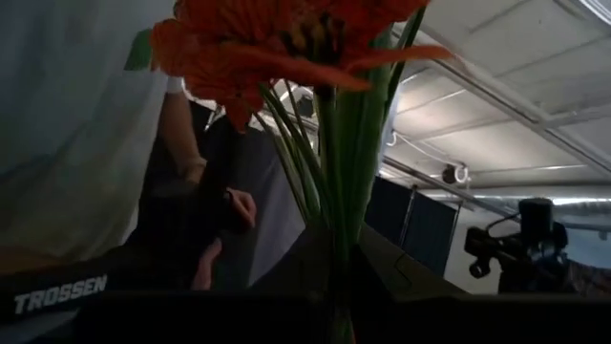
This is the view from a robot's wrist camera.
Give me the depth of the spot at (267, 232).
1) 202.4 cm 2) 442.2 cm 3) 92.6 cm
1)
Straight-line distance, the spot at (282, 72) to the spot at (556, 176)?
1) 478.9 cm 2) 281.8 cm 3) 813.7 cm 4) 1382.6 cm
1)
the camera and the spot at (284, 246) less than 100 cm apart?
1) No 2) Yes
1)
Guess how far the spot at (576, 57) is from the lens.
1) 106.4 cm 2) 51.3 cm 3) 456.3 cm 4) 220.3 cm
4)
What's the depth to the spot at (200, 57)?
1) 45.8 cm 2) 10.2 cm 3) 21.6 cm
2)
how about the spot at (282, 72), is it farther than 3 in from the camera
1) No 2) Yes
2)
